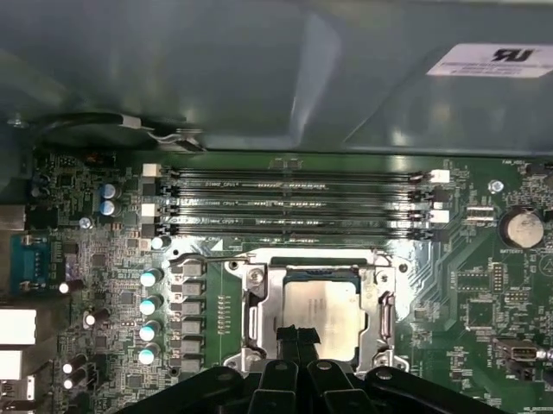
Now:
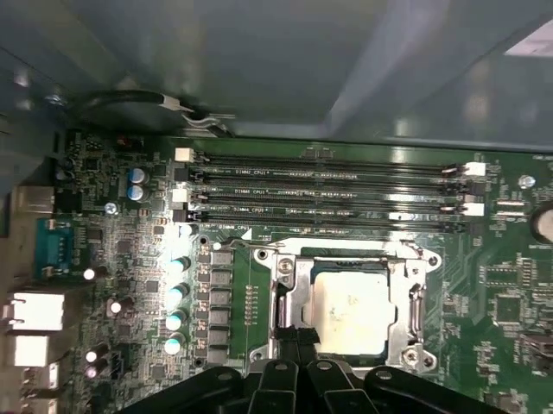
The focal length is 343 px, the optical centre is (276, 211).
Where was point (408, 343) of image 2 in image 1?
[379, 350]
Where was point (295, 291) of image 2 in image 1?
[267, 301]
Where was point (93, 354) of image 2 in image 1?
[69, 366]
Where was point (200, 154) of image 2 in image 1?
[167, 169]
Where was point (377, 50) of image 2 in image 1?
[306, 73]
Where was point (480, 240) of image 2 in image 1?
[450, 245]
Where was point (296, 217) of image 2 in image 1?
[266, 228]
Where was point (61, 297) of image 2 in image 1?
[33, 311]
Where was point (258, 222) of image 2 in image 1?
[229, 233]
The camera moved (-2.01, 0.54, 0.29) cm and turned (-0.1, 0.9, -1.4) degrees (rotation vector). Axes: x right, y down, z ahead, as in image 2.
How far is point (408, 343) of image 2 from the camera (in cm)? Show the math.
Same point in image 1: (379, 350)
Lens distortion: small
Corrected for the turn = (379, 350) rotated by (0.1, -0.9, 1.4) degrees = (370, 351)
Parallax in x = 370 - 408 = -38 px
Pixels from centre = 370 - 276 = 94 px
Depth = (focal length * move right - pixels from centre * move ahead) / parallax = (343 * (-2.01) - 94 * 0.29) / (-38) = (-689.43 - 27.26) / (-38) = -716.69 / (-38) = 18.9 cm
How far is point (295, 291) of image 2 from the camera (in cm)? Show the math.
Same point in image 1: (267, 301)
Lens distortion: small
Corrected for the turn = (267, 301) rotated by (0.1, -0.9, 1.4) degrees = (259, 300)
Parallax in x = 259 - 295 = -36 px
Pixels from centre = 259 - 276 = -17 px
Depth = (focal length * move right - pixels from centre * move ahead) / parallax = (343 * (-2.01) - (-17) * 0.29) / (-36) = (-689.43 - (-4.93)) / (-36) = -684.5 / (-36) = 19.0 cm
